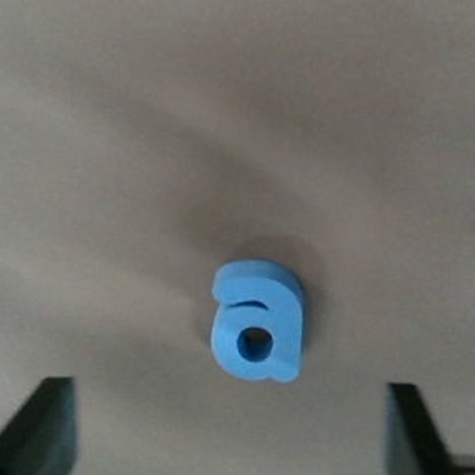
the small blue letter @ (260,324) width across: 2.3 centimetres
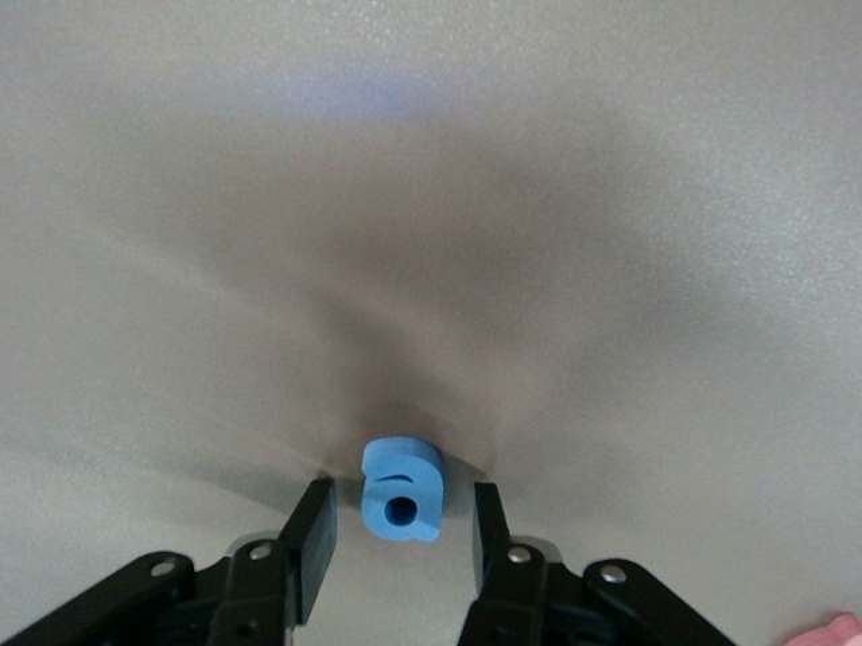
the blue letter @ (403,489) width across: 2.3 centimetres
